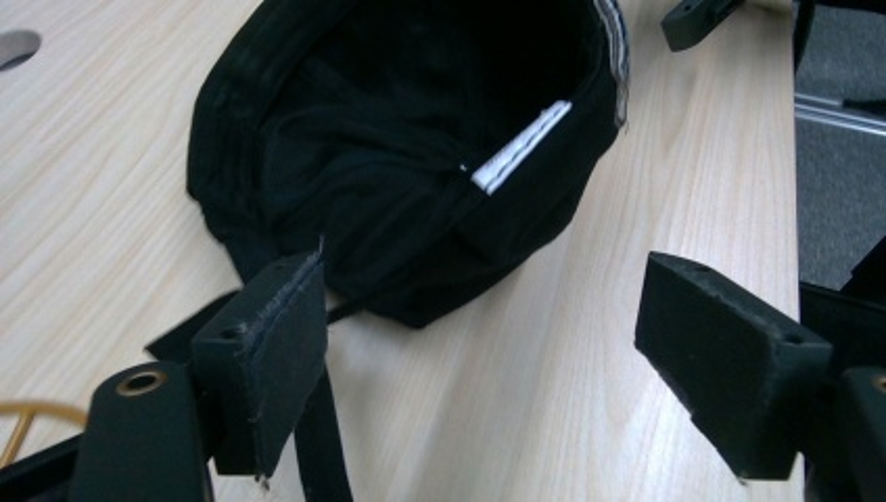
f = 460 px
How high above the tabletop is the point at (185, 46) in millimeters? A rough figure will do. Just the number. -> 0
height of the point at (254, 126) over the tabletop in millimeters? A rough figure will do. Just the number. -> 20
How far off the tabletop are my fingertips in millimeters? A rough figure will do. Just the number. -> 94
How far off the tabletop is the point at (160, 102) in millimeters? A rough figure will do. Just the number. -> 0
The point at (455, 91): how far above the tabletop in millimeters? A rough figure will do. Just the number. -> 19
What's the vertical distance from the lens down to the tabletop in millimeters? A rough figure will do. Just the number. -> 197
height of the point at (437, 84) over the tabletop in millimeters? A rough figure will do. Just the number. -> 20
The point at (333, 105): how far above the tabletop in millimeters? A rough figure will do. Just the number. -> 16
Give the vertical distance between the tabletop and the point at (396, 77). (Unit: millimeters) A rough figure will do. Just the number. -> 22
